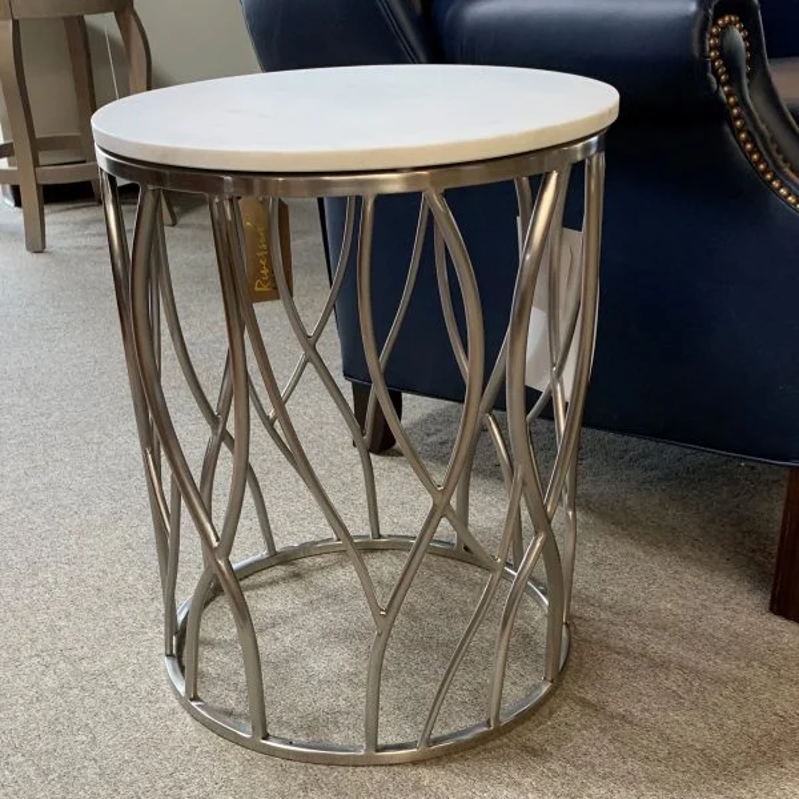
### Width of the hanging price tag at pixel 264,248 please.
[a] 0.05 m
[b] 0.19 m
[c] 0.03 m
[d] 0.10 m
[a]

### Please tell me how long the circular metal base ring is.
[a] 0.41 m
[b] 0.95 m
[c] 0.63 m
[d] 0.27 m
[a]

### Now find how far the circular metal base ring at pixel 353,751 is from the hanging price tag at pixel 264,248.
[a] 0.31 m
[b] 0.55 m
[b]

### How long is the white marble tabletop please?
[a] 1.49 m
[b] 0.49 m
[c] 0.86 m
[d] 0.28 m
[b]

